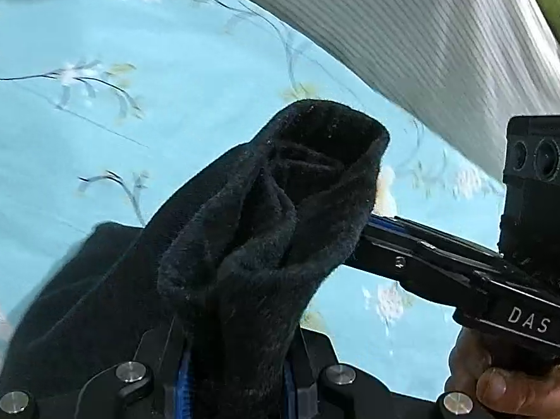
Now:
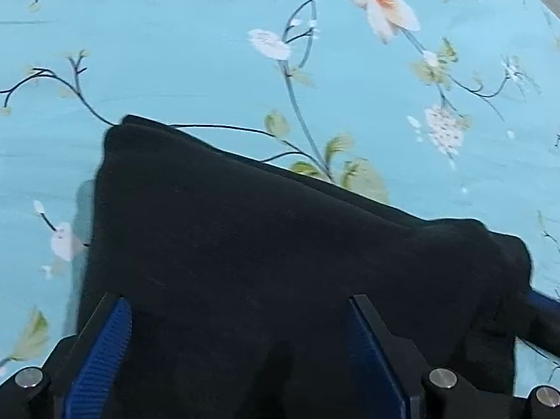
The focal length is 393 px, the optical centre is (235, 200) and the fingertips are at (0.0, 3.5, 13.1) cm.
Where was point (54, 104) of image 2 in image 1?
[116, 205]
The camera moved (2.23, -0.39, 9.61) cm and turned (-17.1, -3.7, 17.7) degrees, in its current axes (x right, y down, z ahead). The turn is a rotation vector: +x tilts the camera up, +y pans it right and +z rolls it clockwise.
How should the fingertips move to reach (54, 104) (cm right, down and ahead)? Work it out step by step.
Match in image 1: (116, 205)
Lens distortion: too large to triangulate
Depth by eye ≈ 21.0 cm
Right of the camera ≈ -10.8 cm
Down from the camera ≈ -5.7 cm
From the fingertips = (right, down, depth) − fingertips = (-10.8, -5.7, 21.0) − (0.0, 3.5, 13.1) = (-10.8, -9.2, 7.9) cm
If I closed now, would that point be between the fingertips? no
